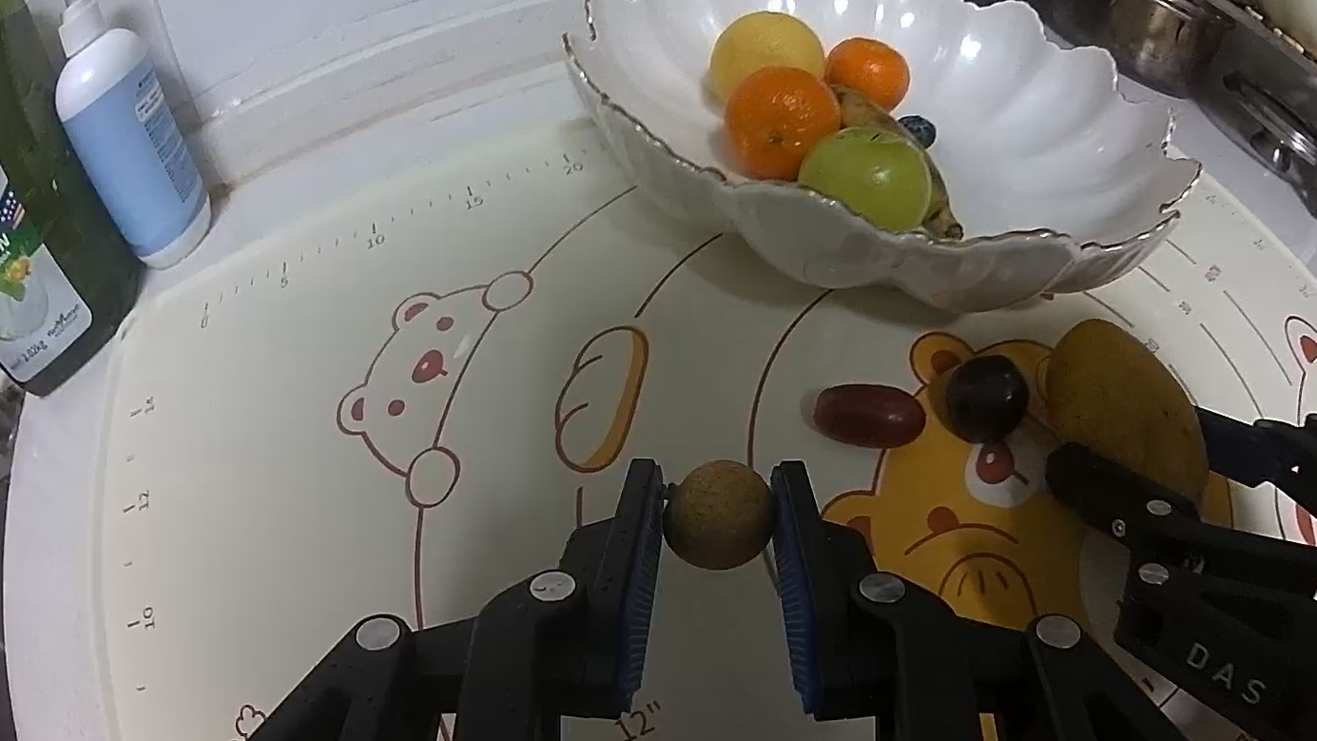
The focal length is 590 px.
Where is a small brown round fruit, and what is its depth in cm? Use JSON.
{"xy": [720, 522], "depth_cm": 10.6}
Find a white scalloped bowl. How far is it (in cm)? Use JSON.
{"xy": [1063, 179], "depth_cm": 25.3}
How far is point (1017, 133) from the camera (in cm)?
28.5
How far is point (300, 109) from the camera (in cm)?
26.5
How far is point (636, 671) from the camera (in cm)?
7.1
